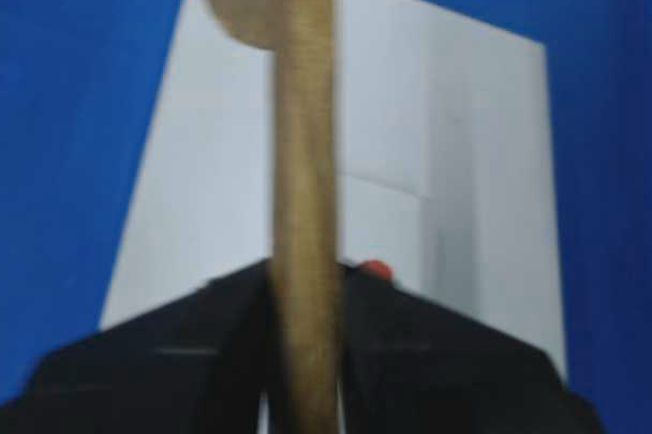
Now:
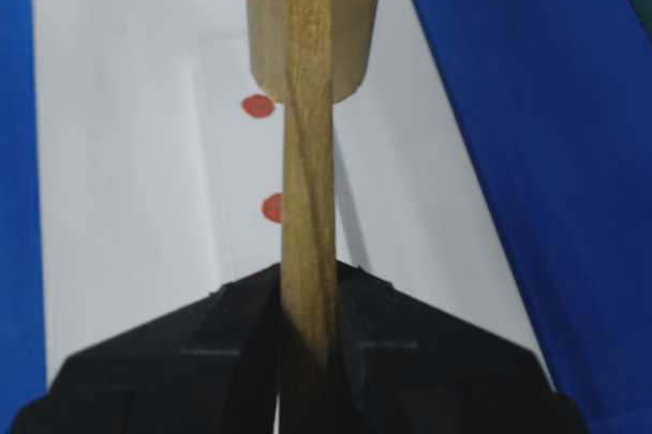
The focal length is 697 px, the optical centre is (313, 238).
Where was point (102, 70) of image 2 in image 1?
[202, 140]
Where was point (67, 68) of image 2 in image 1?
[164, 123]
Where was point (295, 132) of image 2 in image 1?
moved
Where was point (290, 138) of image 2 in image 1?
moved
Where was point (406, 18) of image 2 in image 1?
[535, 197]
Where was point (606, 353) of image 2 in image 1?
out of view
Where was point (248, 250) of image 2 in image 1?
out of view
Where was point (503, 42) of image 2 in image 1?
[621, 258]
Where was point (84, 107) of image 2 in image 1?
[168, 179]
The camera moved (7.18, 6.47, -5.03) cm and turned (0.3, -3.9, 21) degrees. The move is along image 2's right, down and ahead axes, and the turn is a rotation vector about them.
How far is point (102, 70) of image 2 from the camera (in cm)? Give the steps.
In image 1: (202, 140)
Lens distortion: small
Corrected for the turn = (202, 140) rotated by (-0.3, 3.9, -21) degrees = (223, 182)
Disparity in x = 223 − 102 = 121 px
Pixels from centre = 223 − 313 = -90 px
Depth = (focal length × move right − pixels from centre × move ahead) ÷ disparity = (697 × 7.18 − (-90) × (-5.03)) ÷ 121 = (5004.46 − 452.7) ÷ 121 = 4551.76 ÷ 121 = 37.6 cm
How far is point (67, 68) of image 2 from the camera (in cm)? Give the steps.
In image 1: (164, 123)
Lens distortion: small
Corrected for the turn = (164, 123) rotated by (-0.3, 3.9, -21) degrees = (182, 180)
Disparity in x = 182 − 67 = 115 px
Pixels from centre = 182 − 313 = -131 px
Depth = (focal length × move right − pixels from centre × move ahead) ÷ disparity = (697 × 7.18 − (-131) × (-5.03)) ÷ 115 = (5004.46 − 658.93) ÷ 115 = 4345.53 ÷ 115 = 37.8 cm
